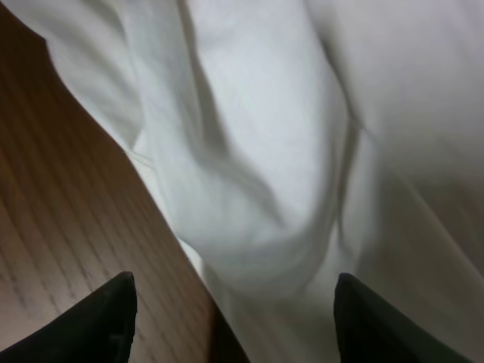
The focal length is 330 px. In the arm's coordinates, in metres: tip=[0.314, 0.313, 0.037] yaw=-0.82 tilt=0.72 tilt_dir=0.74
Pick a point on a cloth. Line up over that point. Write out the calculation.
Cloth: at (333, 126)
Where the gripper would land: (233, 293)
Offset right in the image ≈ 0.031 m
Offset up in the image ≈ 0.052 m
Image right, in the arm's axes = (cos(yaw), sin(yaw)) = (cos(-0.82), sin(-0.82)) = (0.682, -0.731)
Image up, in the arm's axes = (-sin(yaw), cos(yaw)) = (0.731, 0.682)
Move = offset right × image right + offset up × image up = 0.031 × (0.682, -0.731) + 0.052 × (0.731, 0.682) = (0.059, 0.013) m
Target = tip + move = (0.314, 0.313) + (0.059, 0.013) = (0.373, 0.326) m
Distance to move = √(0.059² + 0.013²) = 0.060 m
Lined up to begin with (within 0.02 m)? 0.060 ≥ 0.02, so no
